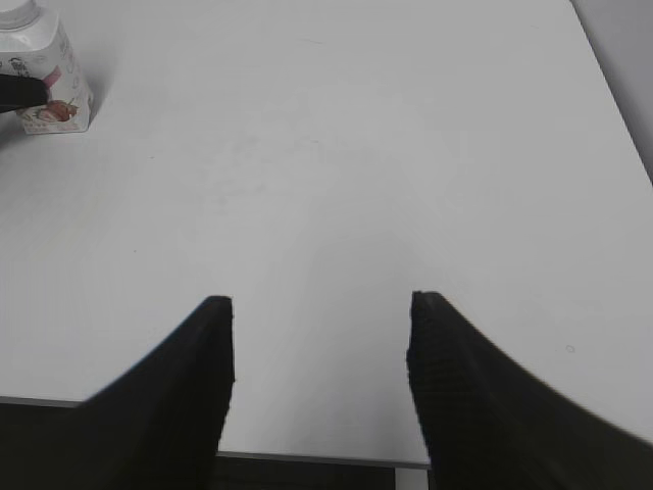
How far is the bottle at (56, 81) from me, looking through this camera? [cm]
40.1 cm

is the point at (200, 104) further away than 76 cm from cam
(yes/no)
no

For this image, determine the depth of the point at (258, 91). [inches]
19.7 in

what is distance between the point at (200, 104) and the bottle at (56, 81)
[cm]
12.4 cm

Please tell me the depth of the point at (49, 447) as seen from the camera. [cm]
6.4 cm

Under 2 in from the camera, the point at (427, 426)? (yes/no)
no

